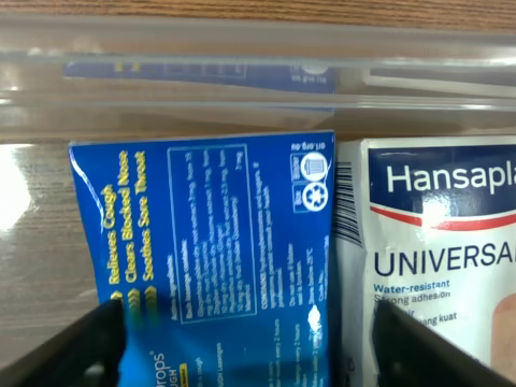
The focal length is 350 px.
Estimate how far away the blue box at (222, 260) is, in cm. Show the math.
Actual size ≈ 7.1 cm
Endpoints: (94, 263), (327, 258)
Apparent size = √((327 − 94)² + (263 − 258)²) = 233 px
Distance from the camera = focal length × actual size / apparent size = 350 × 7.1 / 233 = 10.7 cm
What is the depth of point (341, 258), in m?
0.117
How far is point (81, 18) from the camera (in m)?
0.133
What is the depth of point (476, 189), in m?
0.110
